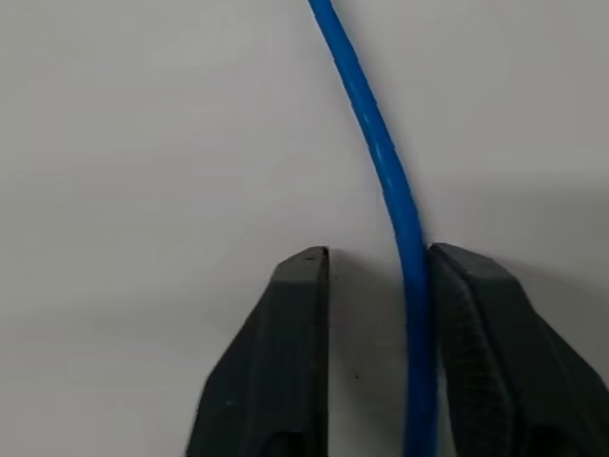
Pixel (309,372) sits 7 centimetres from the camera.
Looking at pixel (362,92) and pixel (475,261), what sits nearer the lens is pixel (475,261).
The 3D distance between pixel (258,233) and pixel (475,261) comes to 5 centimetres.
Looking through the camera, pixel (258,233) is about 11 centimetres away.
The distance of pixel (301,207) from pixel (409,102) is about 3 centimetres.
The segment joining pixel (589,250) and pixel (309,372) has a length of 7 centimetres.
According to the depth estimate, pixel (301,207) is 11 centimetres from the camera.
